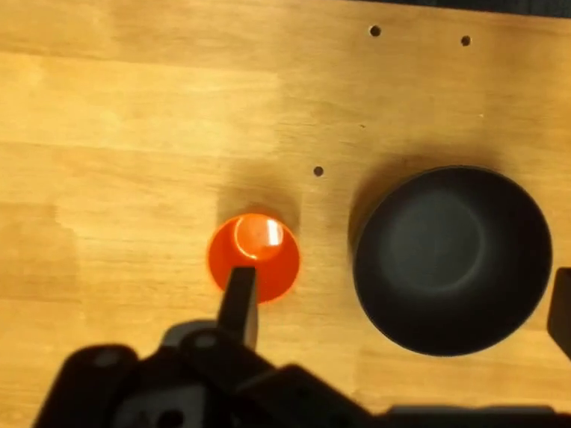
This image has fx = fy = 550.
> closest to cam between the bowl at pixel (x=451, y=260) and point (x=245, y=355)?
Point (x=245, y=355).
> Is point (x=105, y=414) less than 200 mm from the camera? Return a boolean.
True
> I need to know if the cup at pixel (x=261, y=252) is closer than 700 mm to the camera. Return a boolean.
True
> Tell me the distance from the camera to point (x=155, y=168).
513 mm.
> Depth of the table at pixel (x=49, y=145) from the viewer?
512 mm.
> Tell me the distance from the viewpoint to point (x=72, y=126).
507 mm.
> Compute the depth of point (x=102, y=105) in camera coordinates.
503 mm.
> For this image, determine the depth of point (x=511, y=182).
443 mm.
